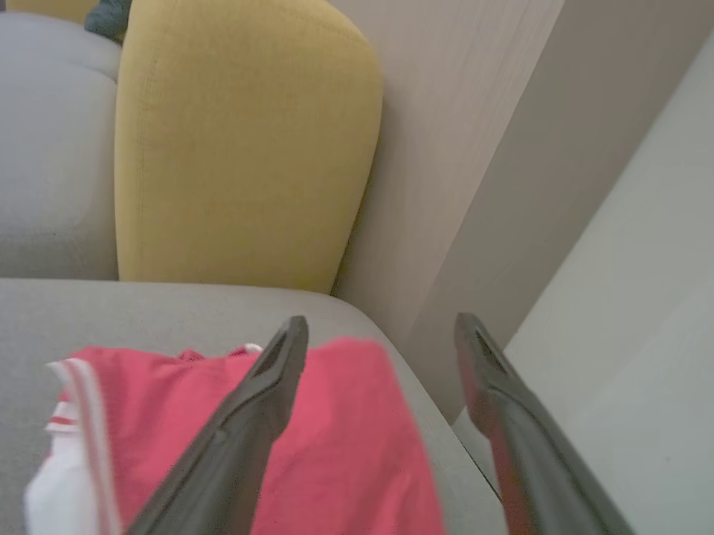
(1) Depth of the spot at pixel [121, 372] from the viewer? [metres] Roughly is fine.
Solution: Looks like 0.19 metres.
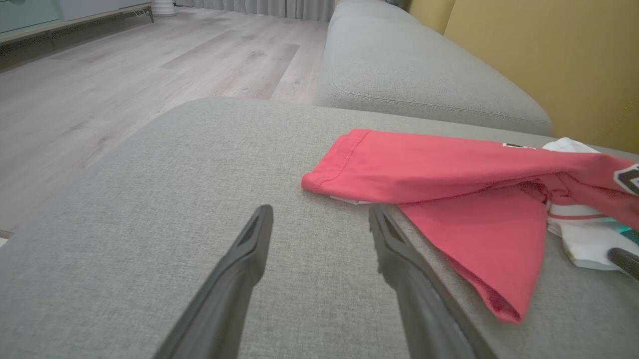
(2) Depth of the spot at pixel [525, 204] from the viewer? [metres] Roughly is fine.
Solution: Looks like 0.20 metres.
